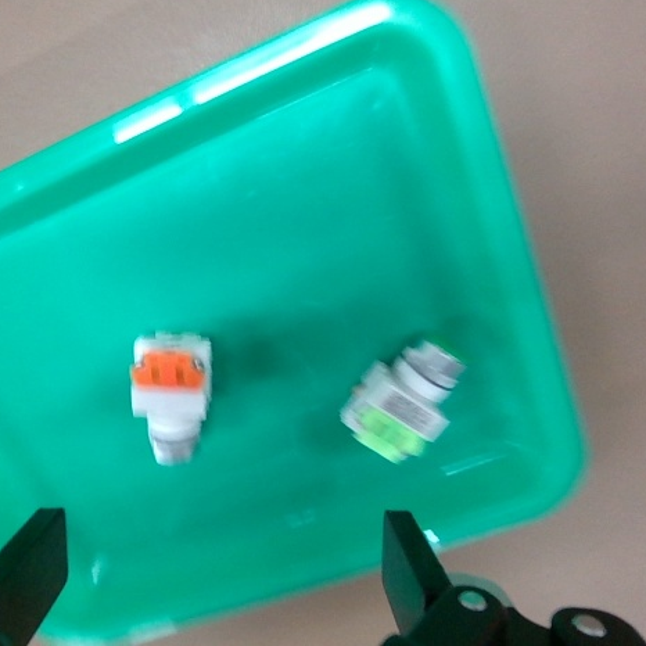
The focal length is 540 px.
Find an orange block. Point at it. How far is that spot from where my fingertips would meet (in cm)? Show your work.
Where the fingertips would meet: at (227, 522), depth ≈ 16.4 cm
Orange block: at (173, 391), depth ≈ 26.0 cm
Ahead = object depth - fingertip depth = 26.0 - 16.4 = 9.6 cm
Right of the fingertips ≈ -3.2 cm
Down from the fingertips ≈ -2.7 cm
Straight-line distance = √(ahead² + right² + down²) = √(9.6² + (-3.2)² + (-2.7)²) = 10.5 cm
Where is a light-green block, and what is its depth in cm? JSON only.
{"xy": [401, 404], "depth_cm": 26.1}
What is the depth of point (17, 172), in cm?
23.9
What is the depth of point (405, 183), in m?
0.26
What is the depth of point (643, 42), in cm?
23.3
